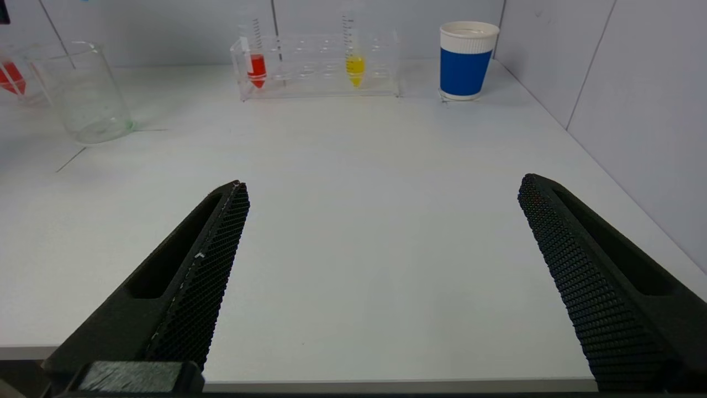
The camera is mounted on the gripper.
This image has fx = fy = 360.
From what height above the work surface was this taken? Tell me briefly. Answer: It's 210 millimeters up.
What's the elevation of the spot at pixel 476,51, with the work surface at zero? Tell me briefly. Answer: Its height is 72 millimeters.
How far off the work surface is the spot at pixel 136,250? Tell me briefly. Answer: Its height is 0 millimeters.
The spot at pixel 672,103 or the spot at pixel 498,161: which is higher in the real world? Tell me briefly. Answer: It's the spot at pixel 672,103.
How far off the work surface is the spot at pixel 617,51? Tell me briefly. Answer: It's 102 millimeters up.
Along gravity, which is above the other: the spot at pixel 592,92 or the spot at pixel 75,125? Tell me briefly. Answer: The spot at pixel 592,92 is higher.
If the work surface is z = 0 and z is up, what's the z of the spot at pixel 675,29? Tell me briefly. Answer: Its height is 134 millimeters.
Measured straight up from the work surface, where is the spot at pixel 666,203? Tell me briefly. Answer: Its height is 19 millimeters.
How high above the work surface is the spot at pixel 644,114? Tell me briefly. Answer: Its height is 67 millimeters.
